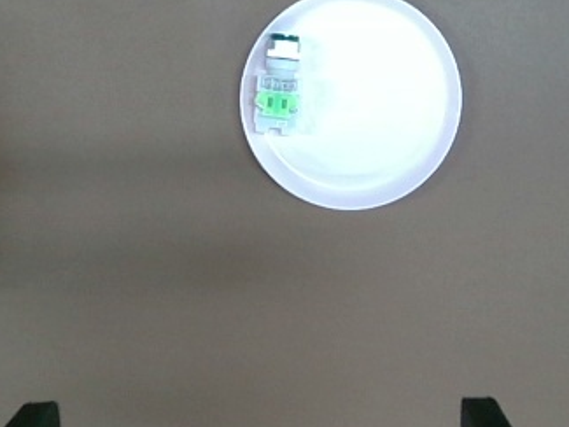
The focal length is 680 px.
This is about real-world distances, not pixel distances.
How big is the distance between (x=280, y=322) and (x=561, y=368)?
0.846 feet

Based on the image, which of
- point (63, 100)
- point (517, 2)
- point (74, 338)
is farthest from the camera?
point (74, 338)

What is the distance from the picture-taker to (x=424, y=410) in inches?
24.89

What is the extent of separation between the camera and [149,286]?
24.54 inches

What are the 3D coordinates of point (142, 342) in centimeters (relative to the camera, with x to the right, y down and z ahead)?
(-12.9, 11.7, 63.4)

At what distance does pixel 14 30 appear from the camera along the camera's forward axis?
22.98 inches

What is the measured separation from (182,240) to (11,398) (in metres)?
0.225

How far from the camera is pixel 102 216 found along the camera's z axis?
61.3 centimetres

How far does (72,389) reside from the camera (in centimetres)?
64.7

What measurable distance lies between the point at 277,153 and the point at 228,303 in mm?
146

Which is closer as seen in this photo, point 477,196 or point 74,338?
point 477,196

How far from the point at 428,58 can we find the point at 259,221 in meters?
0.203

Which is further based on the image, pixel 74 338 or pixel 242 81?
pixel 74 338

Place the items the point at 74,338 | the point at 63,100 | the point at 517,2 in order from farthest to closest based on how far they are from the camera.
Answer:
the point at 74,338
the point at 63,100
the point at 517,2

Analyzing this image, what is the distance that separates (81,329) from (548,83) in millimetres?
471

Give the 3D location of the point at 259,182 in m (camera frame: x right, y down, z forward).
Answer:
(-0.021, -0.028, 0.598)

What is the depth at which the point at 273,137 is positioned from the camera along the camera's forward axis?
0.581 m

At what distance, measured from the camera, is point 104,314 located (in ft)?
2.071

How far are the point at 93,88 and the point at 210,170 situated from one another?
12.5 centimetres

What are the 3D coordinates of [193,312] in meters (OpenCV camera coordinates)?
(-0.082, 0.089, 0.626)

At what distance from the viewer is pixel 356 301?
0.615m

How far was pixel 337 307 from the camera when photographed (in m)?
0.617

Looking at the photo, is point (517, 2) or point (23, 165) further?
point (23, 165)
